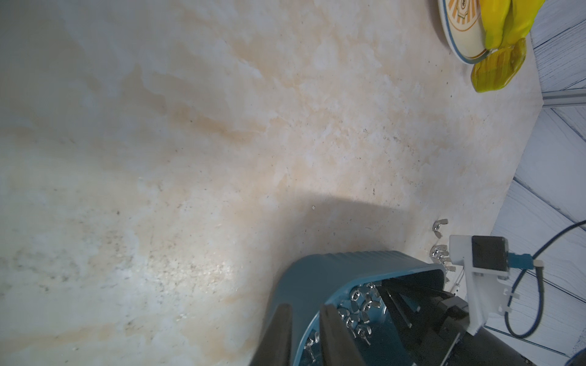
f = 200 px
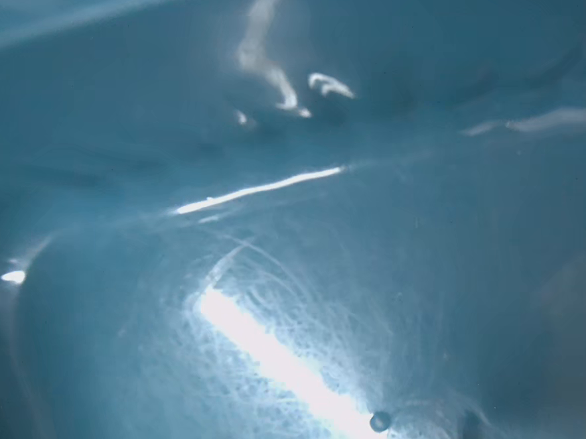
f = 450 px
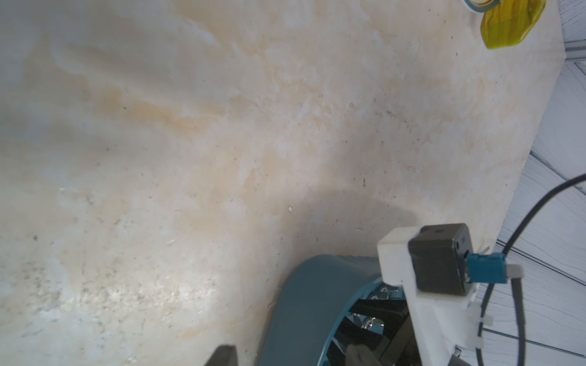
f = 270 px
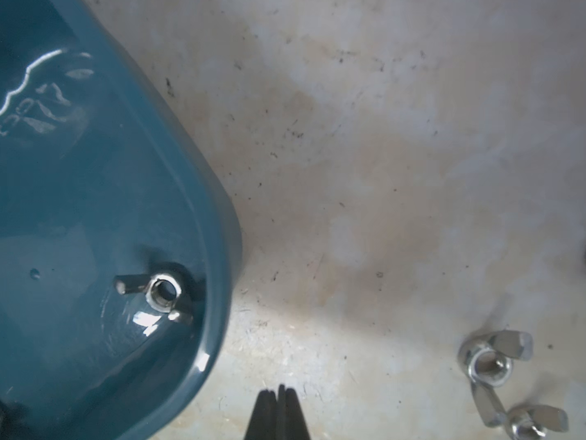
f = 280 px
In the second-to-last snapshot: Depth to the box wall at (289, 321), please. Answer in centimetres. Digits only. 19.3
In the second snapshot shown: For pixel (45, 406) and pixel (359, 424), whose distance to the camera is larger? pixel (45, 406)
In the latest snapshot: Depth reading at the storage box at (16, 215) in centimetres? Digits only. 13.2
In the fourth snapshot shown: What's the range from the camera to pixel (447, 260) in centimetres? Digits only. 12.7
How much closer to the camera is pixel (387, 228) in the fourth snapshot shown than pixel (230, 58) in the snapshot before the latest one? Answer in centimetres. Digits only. 2.5
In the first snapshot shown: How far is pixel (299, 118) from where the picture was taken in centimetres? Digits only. 16.9
